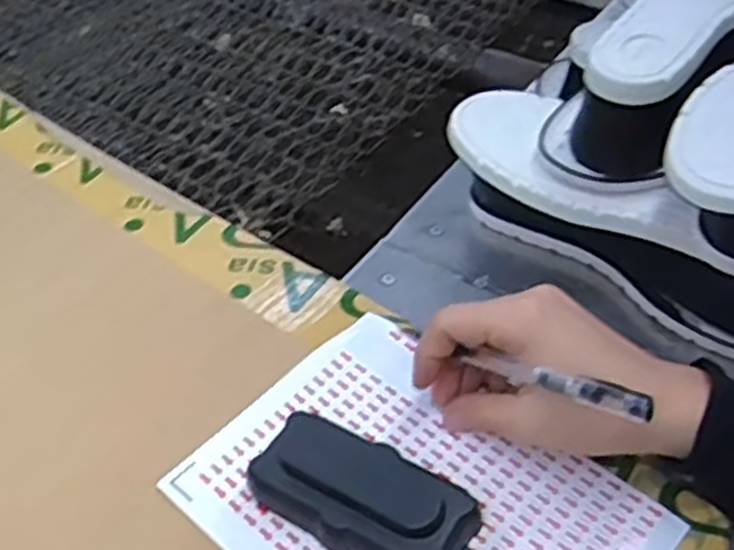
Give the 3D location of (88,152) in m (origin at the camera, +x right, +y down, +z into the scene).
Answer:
(-0.199, -0.088, 0.624)

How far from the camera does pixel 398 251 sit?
534 millimetres

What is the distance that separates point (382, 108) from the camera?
680 millimetres

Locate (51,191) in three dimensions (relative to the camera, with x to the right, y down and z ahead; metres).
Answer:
(-0.216, -0.058, 0.599)

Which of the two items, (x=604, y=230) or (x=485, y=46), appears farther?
(x=485, y=46)

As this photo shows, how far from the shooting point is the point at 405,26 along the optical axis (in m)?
0.76

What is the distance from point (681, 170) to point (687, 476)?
0.14m

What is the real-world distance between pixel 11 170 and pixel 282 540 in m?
0.37

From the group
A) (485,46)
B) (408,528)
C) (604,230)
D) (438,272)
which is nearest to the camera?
(408,528)

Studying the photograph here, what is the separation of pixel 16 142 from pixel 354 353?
0.34 m

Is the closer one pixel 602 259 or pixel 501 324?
pixel 501 324

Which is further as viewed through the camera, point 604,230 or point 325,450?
point 604,230

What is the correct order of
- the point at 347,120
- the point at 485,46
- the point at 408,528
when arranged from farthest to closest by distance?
the point at 485,46
the point at 347,120
the point at 408,528

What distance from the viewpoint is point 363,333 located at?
46.8cm

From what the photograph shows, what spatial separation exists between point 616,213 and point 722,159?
8.6 cm

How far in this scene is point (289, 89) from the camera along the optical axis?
0.70 m

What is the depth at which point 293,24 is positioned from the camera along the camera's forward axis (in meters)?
0.77

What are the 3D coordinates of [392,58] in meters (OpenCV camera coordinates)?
(0.023, -0.189, 0.726)

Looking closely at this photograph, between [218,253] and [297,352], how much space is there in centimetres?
11.1

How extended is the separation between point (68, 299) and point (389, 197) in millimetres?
438

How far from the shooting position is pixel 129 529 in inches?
15.77

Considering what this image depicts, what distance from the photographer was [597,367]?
14.19 inches

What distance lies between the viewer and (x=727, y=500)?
37.9 cm
